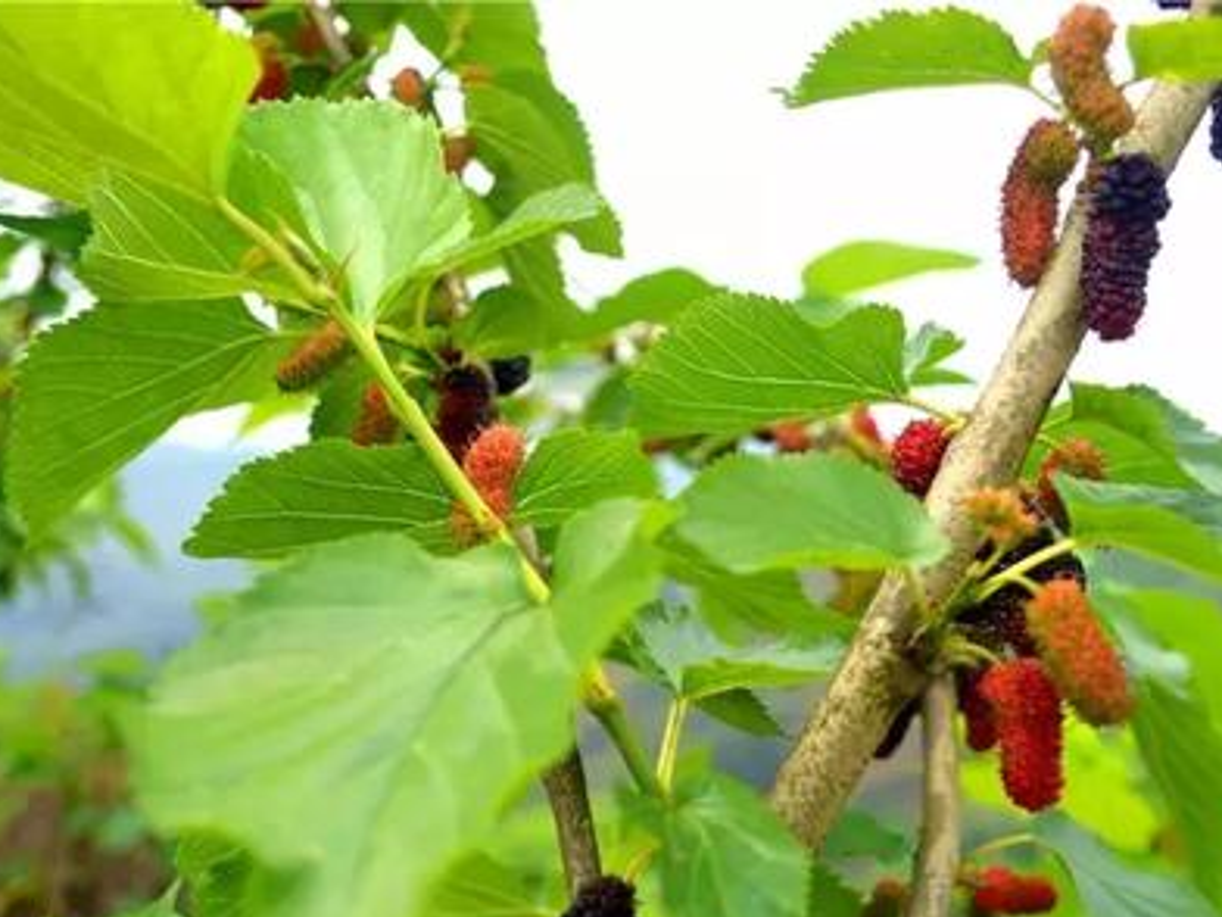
What is the maximum extent of the mulberry fruit at 1120,241? Report lengths in m. Just the number.
Answer: 0.029
If you stretched a string from the red mulberry at 1036,198 straight to the mulberry fruit at 1120,241, how long would it be? Report lengths in m. Just the number.
Answer: 0.031
Could you tell me the width of the mulberry fruit at 1120,241? Report lengths in m. Just the number.
Answer: 0.011
To pick up the red mulberry at 1036,198, how wide is it across? Report lengths in m. Just the number.
Answer: 0.009
distance from camera to the mulberry fruit at 1120,241? Report lengths in m. Just the number.
Answer: 0.444
What's your best estimate of how long the red mulberry at 1036,198 is? Report lengths in m. Just the number.
Answer: 0.027
